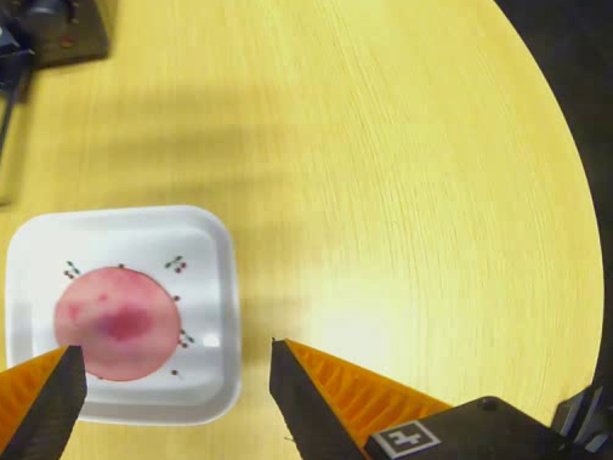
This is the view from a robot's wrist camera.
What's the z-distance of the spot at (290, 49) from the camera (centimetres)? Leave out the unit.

29.7

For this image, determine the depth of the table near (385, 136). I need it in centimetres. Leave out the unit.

29.2

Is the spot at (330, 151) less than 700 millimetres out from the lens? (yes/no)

yes

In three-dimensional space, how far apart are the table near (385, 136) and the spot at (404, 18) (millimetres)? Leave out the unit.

157

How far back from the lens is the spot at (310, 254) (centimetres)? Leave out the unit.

26.2

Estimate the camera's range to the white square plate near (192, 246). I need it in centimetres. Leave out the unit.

25.0

